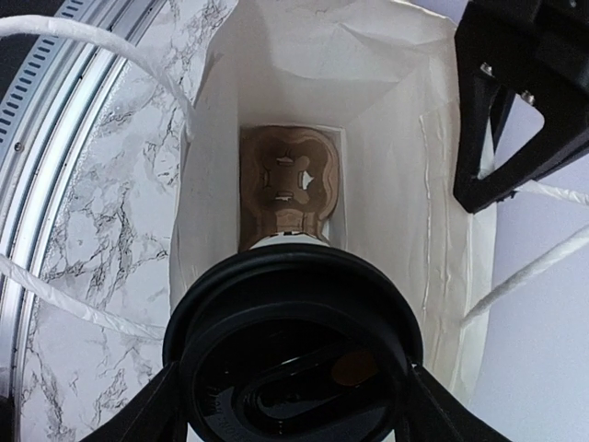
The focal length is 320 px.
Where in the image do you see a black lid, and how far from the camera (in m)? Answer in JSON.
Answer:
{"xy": [294, 359], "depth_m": 0.083}

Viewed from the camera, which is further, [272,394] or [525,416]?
[525,416]

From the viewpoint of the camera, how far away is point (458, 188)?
0.133 m

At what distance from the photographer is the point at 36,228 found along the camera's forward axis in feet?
0.885

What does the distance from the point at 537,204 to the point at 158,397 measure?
0.721 m

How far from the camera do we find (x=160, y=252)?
1.086ft

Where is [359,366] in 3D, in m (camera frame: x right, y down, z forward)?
(0.021, 0.043, 0.083)

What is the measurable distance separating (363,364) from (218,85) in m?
0.184

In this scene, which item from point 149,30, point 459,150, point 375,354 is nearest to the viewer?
point 375,354

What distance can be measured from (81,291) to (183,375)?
0.943ft

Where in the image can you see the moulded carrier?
[290, 183]

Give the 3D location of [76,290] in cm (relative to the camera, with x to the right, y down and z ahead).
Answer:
(-22.9, 7.8, 28.8)

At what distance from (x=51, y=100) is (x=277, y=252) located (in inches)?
13.84

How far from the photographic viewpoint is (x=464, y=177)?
0.419ft

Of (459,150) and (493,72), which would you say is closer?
(493,72)

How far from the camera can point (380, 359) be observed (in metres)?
0.079

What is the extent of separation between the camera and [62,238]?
0.282m

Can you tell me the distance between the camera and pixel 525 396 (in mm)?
400

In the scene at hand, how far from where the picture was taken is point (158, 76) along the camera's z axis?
327 mm
